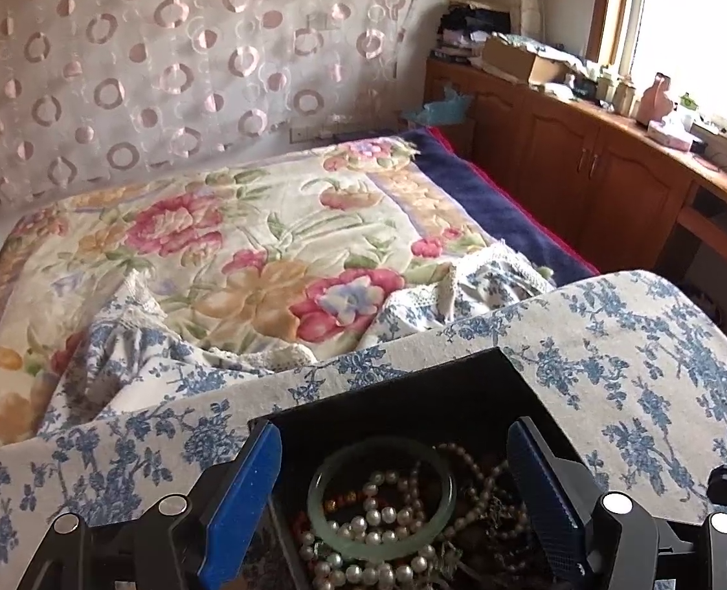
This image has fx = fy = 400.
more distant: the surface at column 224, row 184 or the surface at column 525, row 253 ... The surface at column 224, row 184.
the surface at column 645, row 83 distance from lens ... 120.4cm.
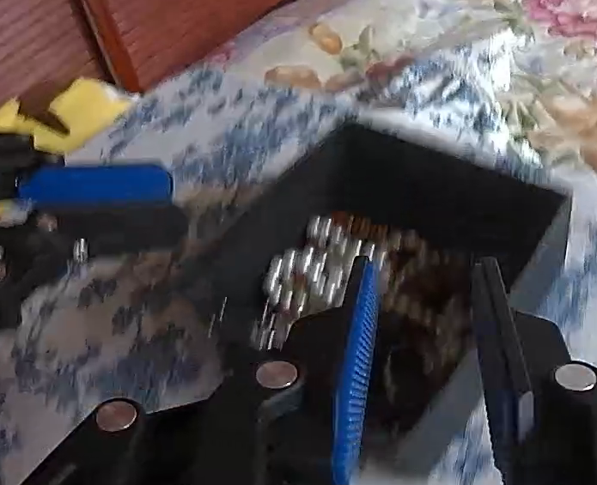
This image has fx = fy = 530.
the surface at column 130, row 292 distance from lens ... 31.6cm.
